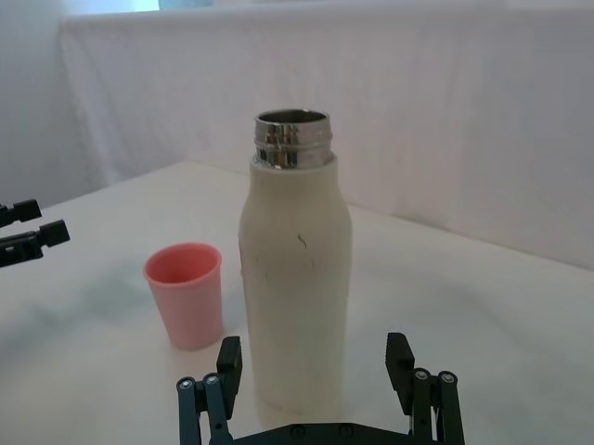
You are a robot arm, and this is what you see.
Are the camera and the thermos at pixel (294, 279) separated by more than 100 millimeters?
yes
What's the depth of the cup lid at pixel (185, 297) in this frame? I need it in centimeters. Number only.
30.2
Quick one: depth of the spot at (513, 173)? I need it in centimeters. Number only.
45.1
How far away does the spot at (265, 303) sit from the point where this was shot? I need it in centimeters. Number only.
21.2
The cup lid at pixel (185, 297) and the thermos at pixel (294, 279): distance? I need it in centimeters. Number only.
14.1
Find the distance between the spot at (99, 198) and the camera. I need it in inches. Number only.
26.1
